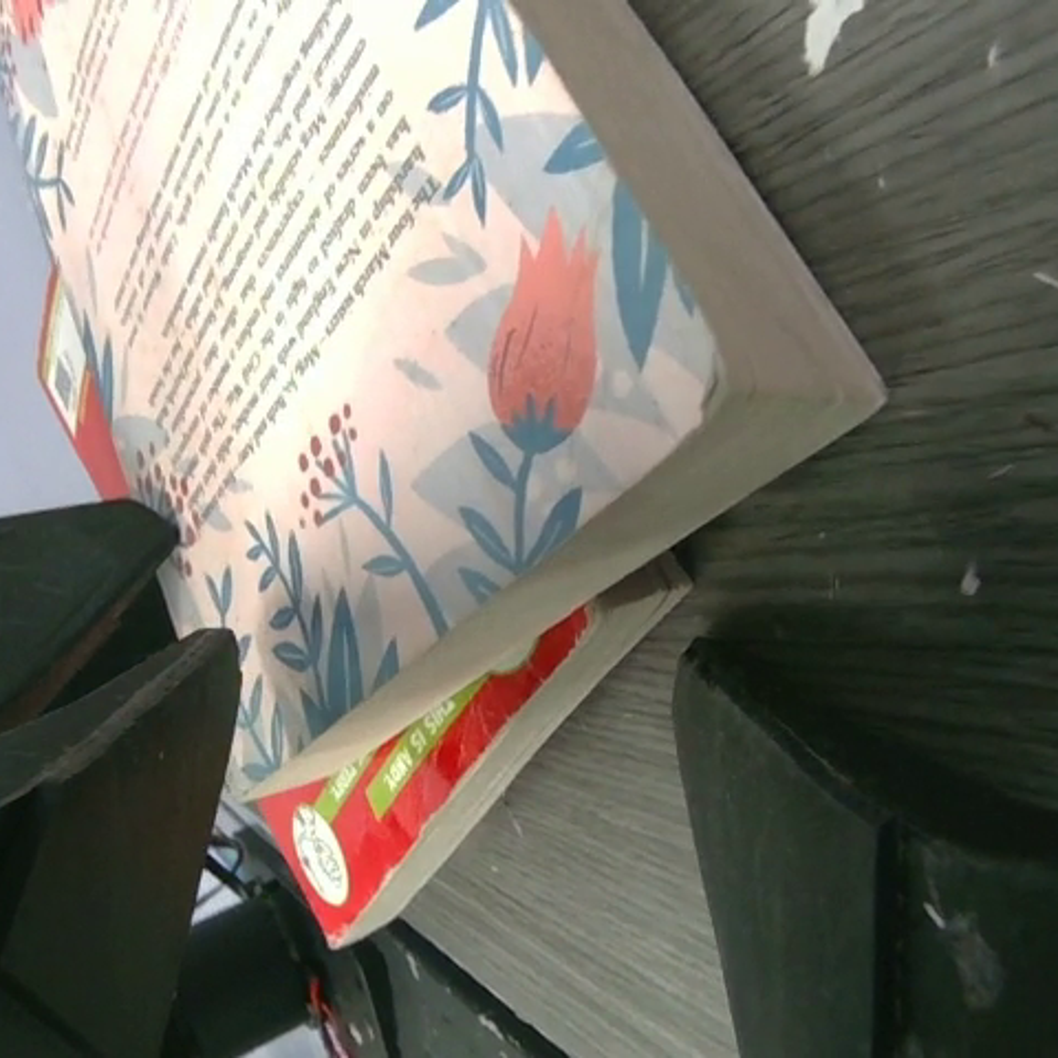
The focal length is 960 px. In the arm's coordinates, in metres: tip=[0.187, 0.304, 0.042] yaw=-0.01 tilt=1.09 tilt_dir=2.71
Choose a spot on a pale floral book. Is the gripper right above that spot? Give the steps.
Pale floral book: at (446, 395)
Where the gripper would land: (452, 656)
Gap right in the image ≈ 0.011 m
Gap up in the image ≈ 0.047 m
Image right, in the arm's axes = (cos(yaw), sin(yaw)) = (cos(-0.01), sin(-0.01)) = (1.000, -0.010)
Image up, in the arm's axes = (-sin(yaw), cos(yaw)) = (0.010, 1.000)
Move = gap right × image right + gap up × image up = 0.011 × (1.000, -0.010) + 0.047 × (0.010, 1.000) = (0.011, 0.047) m
Goal = tip + move = (0.187, 0.304) + (0.011, 0.047) = (0.198, 0.351) m
Length of the move = √(0.011² + 0.047²) = 0.048 m
Lined up (within 0.02 m)? 0.048 ≥ 0.02, so no
